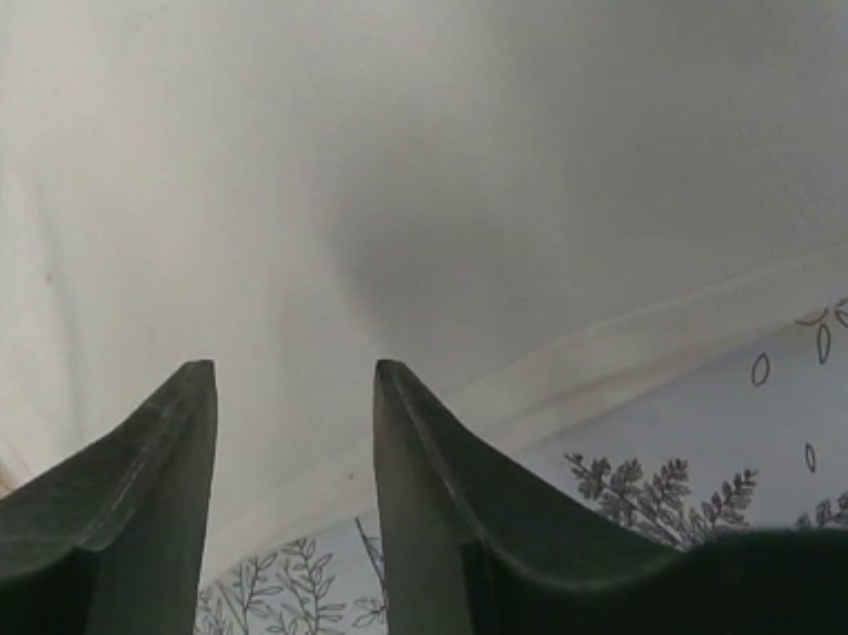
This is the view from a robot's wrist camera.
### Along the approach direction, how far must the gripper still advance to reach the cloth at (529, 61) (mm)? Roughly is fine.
52mm

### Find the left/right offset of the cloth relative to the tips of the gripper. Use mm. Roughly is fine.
43mm right

